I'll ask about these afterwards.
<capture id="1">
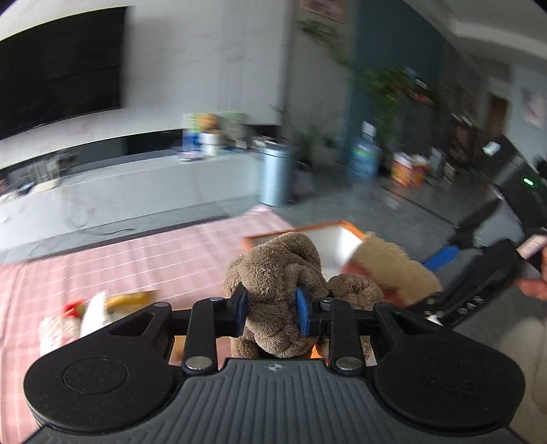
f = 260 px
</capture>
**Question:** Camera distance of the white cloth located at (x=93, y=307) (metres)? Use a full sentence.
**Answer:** From the viewpoint of this photo, the white cloth located at (x=93, y=307) is 0.265m away.

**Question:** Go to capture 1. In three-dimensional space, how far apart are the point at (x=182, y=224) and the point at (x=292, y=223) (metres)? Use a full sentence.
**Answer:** Measured point to point, the point at (x=182, y=224) and the point at (x=292, y=223) are 0.667m apart.

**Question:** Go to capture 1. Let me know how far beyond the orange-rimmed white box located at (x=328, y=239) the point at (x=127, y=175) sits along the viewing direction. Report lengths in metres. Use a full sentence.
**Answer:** The depth of the point at (x=127, y=175) exceeds that of the orange-rimmed white box located at (x=328, y=239) by 0.801m.

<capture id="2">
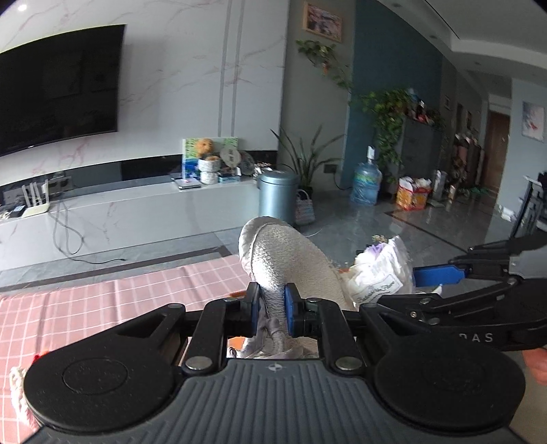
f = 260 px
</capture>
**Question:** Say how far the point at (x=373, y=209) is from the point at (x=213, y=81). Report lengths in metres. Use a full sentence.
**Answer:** Measured point to point, the point at (x=373, y=209) and the point at (x=213, y=81) are 1.772m apart.

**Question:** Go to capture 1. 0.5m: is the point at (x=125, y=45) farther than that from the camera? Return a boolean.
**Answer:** true

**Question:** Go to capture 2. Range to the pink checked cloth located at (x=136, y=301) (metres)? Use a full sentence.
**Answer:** By my estimate, the pink checked cloth located at (x=136, y=301) is 0.420m from the camera.

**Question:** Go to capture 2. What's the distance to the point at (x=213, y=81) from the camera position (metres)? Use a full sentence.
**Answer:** The point at (x=213, y=81) has a depth from the camera of 1.463m.

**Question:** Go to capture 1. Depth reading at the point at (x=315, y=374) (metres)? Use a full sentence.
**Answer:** From the lens, the point at (x=315, y=374) is about 0.056m away.

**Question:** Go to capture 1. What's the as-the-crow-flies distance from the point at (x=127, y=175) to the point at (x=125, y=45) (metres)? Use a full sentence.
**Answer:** A straight line from the point at (x=127, y=175) to the point at (x=125, y=45) would be 0.802m long.

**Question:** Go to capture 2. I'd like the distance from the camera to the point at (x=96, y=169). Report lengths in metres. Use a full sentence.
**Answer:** Looking through the camera, the point at (x=96, y=169) is about 1.283m away.

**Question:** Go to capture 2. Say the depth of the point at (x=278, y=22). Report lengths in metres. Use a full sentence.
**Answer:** Seen from the camera, the point at (x=278, y=22) lies at a depth of 1.475m.

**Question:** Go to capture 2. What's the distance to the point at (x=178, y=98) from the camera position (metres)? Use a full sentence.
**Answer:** The point at (x=178, y=98) lies at roughly 1.396m from the camera.

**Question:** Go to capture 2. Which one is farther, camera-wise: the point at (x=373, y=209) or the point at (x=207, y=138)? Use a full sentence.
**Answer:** Of the point at (x=373, y=209) and the point at (x=207, y=138), the one farther from the camera is the point at (x=373, y=209).

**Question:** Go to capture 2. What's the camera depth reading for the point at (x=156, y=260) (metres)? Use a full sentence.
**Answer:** The distance between the lens and the point at (x=156, y=260) is 1.289m.

